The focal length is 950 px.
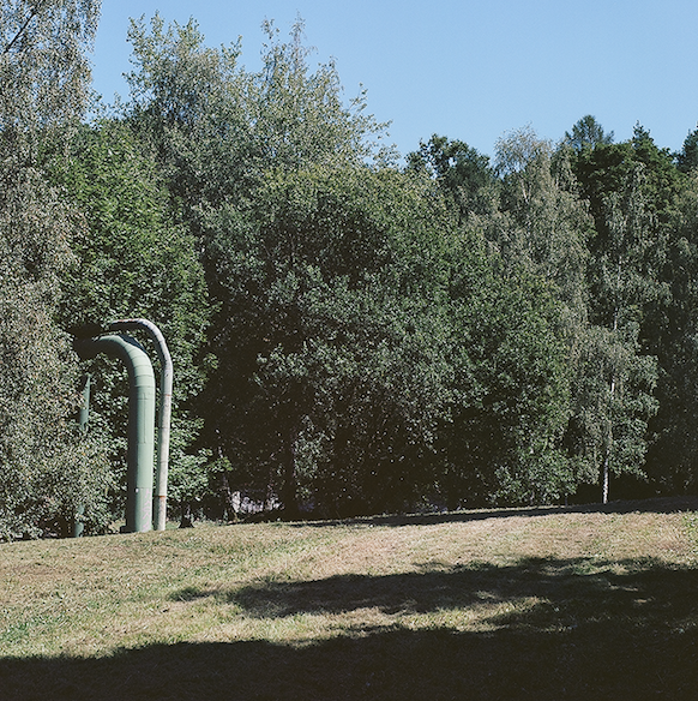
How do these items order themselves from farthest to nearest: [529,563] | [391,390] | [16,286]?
[391,390] > [16,286] > [529,563]

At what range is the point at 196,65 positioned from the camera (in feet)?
121

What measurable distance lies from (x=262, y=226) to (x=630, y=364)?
16.8 m

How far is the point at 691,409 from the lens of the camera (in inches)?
1500

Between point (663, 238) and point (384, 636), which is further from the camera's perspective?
point (663, 238)

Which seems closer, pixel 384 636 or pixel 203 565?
pixel 384 636

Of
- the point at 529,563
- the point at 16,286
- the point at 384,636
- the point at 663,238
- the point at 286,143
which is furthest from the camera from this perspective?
the point at 663,238

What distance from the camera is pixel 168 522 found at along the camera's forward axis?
29.6 m

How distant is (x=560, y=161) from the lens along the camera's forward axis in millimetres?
45384

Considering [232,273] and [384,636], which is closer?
[384,636]

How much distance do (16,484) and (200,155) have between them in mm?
17817

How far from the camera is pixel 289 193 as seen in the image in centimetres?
2565

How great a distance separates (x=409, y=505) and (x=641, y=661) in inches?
898

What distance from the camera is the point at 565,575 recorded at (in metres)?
9.22

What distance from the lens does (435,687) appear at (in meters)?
6.26

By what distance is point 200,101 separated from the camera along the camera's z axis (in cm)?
3708

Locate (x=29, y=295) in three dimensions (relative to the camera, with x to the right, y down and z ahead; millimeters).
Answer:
(-5866, -1001, 17346)

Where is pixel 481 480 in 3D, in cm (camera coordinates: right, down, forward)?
(393, 387, 2819)

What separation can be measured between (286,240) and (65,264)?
25.9ft

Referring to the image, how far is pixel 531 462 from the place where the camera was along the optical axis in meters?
29.4

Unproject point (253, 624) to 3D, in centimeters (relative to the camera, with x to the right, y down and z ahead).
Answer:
(-81, 232, 794)

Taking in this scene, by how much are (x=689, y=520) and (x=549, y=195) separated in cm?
2660

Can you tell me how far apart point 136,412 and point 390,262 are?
359 inches
